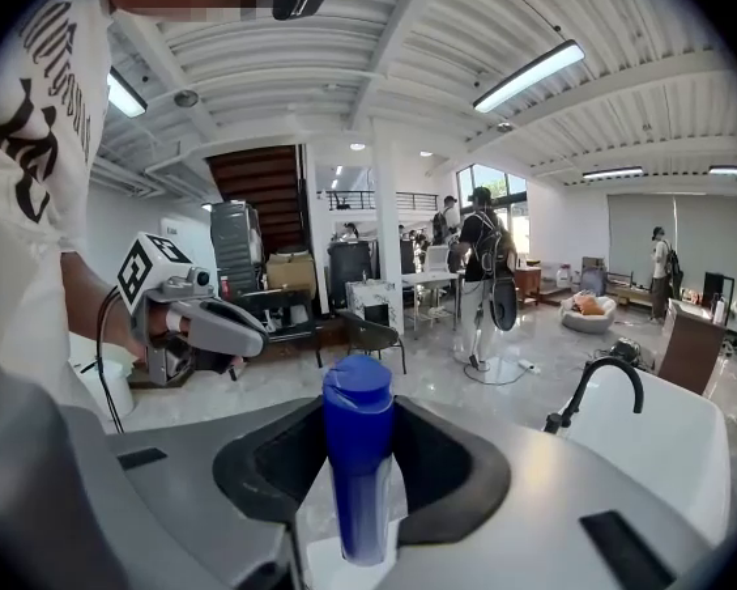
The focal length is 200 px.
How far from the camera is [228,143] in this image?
1.697 m

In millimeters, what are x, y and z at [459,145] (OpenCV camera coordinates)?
(1471, -2395, 2600)

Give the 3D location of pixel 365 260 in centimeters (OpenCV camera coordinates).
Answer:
(-4.5, -48.5, 278.2)

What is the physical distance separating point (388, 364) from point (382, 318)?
1.650 feet

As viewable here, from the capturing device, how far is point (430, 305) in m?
3.085

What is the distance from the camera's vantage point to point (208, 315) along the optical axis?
182 mm

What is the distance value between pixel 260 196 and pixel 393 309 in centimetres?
282.1

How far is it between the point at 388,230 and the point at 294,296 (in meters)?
1.423

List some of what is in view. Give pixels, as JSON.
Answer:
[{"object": "upright blue bottle", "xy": [356, 462]}]

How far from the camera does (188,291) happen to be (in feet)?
0.634

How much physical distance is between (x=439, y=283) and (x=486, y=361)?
117.6cm

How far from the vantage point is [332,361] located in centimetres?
213.3

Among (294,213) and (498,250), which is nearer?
(498,250)

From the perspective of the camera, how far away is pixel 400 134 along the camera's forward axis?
7.537 feet

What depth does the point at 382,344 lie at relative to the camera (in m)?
1.575

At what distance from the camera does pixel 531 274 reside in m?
3.226

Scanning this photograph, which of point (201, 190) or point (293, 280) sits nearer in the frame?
point (293, 280)

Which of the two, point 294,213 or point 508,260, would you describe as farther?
point 294,213
